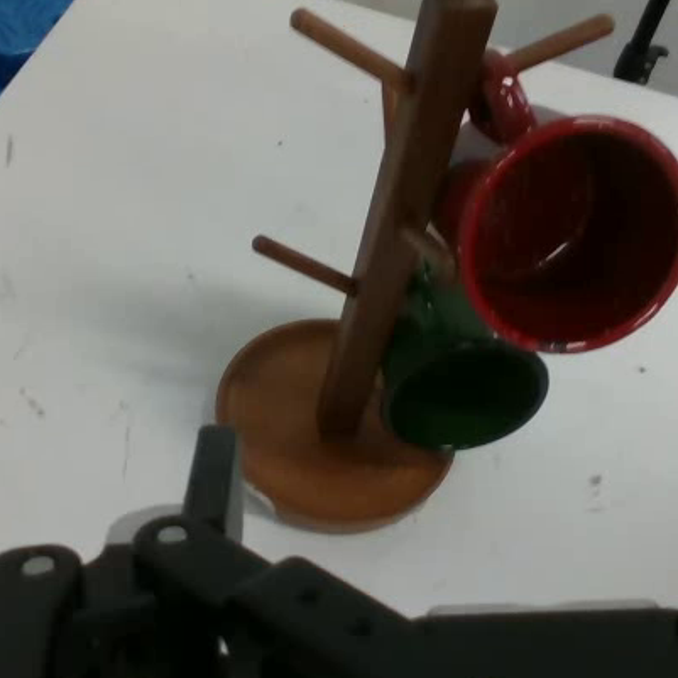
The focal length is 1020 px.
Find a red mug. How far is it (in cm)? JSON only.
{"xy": [568, 230], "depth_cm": 50.5}
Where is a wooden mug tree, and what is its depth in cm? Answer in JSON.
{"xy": [298, 393], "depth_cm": 62.5}
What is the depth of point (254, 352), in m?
0.634
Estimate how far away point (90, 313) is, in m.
0.662
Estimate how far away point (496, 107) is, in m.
0.416
